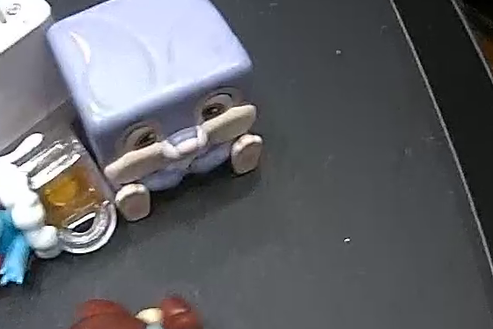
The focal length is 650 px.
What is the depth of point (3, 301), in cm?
18.8
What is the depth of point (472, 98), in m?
0.173
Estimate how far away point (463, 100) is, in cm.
17.8
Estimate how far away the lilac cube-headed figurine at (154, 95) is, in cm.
16.3
